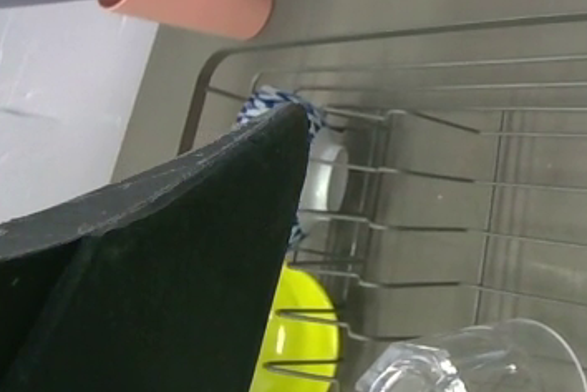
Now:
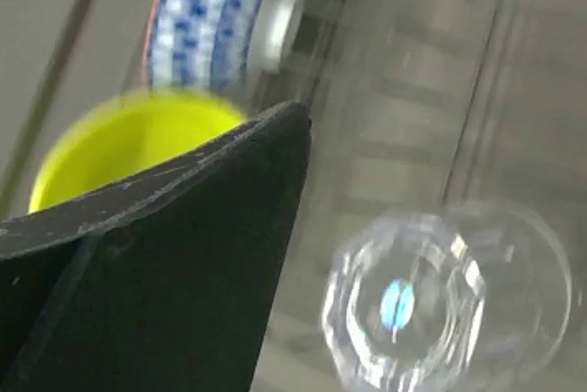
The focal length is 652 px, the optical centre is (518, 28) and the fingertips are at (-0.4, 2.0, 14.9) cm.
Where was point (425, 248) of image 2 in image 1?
[424, 372]
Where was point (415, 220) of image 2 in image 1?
[415, 348]
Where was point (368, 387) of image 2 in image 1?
out of view
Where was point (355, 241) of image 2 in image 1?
[373, 368]
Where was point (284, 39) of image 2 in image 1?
[328, 191]
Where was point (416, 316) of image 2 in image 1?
out of view
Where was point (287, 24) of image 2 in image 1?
[330, 177]
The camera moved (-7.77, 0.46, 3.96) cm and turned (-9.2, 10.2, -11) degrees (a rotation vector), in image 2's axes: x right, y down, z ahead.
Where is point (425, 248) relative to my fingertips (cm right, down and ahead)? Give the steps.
Same point in image 1: (424, 372)
Lens distortion: small
Without the rotation = (424, 372) rotated by (9.2, -10.2, 11) degrees = (258, 227)
Disparity in x = 258 − 425 = -167 px
Pixels from centre = 258 − 518 = -260 px
Depth = (focal length × move right − pixels from centre × move ahead) / disparity = (652 × (-7.77) − (-260) × 3.96) / (-167) = (-5066.04 − (-1029.6)) / (-167) = -4036.44 / (-167) = 24.2 cm
Right of the camera = (x − centre x) × depth / focal length = (425 − 518) × 24.2 / 652 = -3.5 cm
Down from the camera = (y − centre y) × depth / focal length = (248 − 28) × 24.2 / 652 = 8.2 cm
Offset = (right, down, depth) − fingertips = (-3.5, 8.2, 24.2) − (-0.4, 2.0, 14.9) = (-3.1, 6.2, 9.3) cm
If I closed now, would that point be between the fingertips? no
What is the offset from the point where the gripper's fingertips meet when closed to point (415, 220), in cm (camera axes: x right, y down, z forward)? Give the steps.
Same point in image 1: (415, 348)
Lens distortion: small
Without the rotation = (415, 348) rotated by (9.2, -10.2, 11) degrees = (252, 204)
Disparity in x = 252 − 415 = -163 px
Pixels from centre = 252 − 518 = -266 px
Depth = (focal length × move right − pixels from centre × move ahead) / disparity = (652 × (-7.77) − (-266) × 3.96) / (-163) = (-5066.04 − (-1053.36)) / (-163) = -4012.68 / (-163) = 24.6 cm
Right of the camera = (x − centre x) × depth / focal length = (415 − 518) × 24.6 / 652 = -3.9 cm
Down from the camera = (y − centre y) × depth / focal length = (220 − 28) × 24.6 / 652 = 7.2 cm
Offset = (right, down, depth) − fingertips = (-3.9, 7.2, 24.6) − (-0.4, 2.0, 14.9) = (-3.5, 5.2, 9.7) cm
If I closed now, would that point be between the fingertips? no
